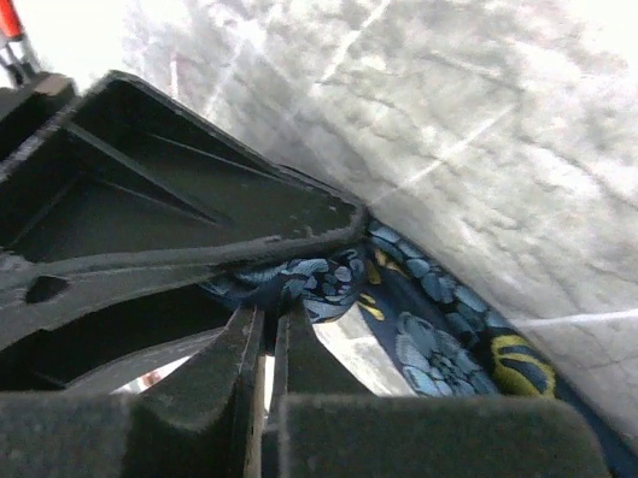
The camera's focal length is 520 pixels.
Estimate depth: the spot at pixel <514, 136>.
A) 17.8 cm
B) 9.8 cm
B
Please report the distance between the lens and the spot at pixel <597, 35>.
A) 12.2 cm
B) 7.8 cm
B
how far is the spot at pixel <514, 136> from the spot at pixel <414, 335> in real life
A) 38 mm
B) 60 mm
B
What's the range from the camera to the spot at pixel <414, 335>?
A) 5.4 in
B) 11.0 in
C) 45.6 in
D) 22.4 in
A
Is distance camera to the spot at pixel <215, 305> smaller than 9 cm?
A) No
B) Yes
A
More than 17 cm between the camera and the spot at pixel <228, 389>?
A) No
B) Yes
A
